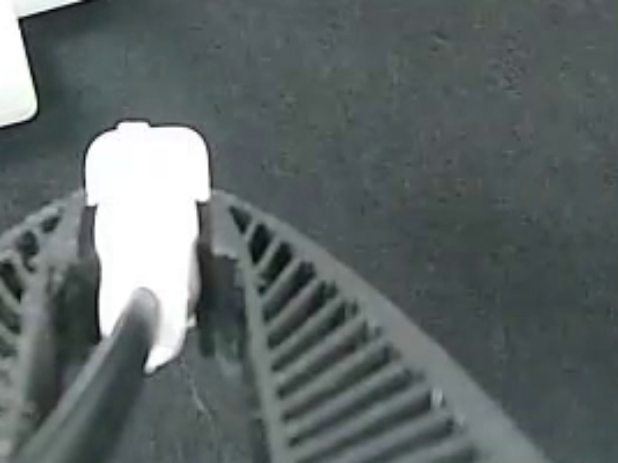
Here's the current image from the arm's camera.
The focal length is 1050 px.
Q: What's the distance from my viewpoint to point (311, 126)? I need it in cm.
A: 24.8 cm.
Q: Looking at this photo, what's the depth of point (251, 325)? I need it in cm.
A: 11.1 cm.
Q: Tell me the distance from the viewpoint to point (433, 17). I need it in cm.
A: 26.3 cm.
